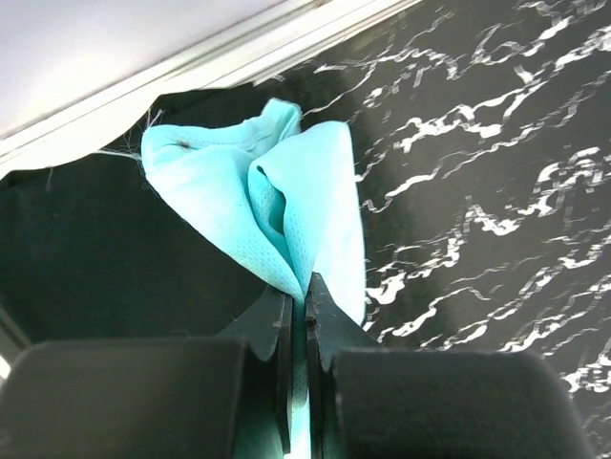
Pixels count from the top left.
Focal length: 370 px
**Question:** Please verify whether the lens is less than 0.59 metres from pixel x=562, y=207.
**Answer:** yep

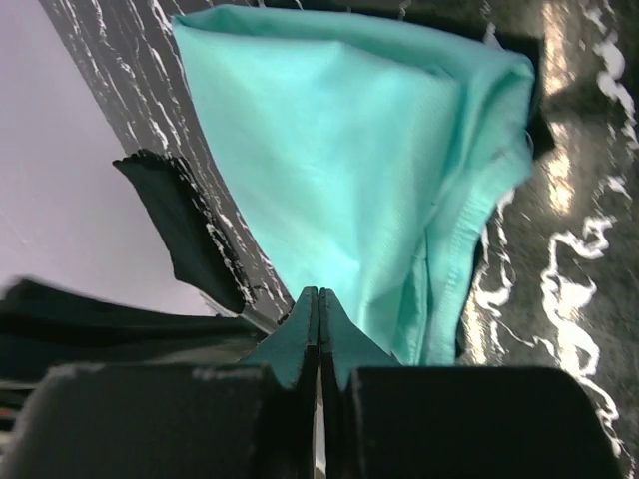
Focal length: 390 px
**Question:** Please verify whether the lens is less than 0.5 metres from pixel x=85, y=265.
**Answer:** nope

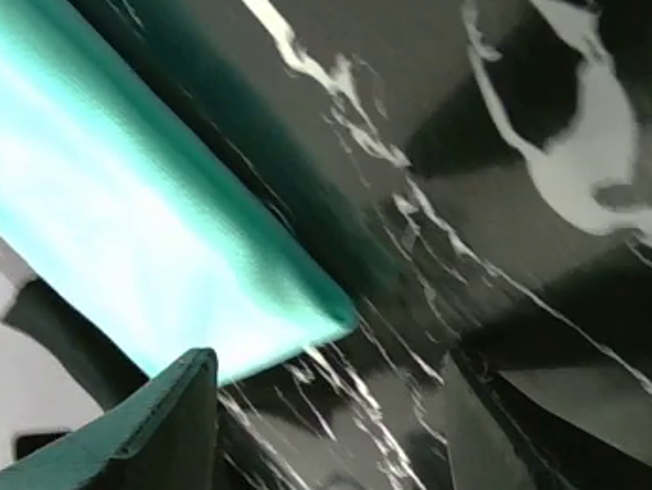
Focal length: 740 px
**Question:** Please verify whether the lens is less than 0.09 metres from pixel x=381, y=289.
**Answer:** nope

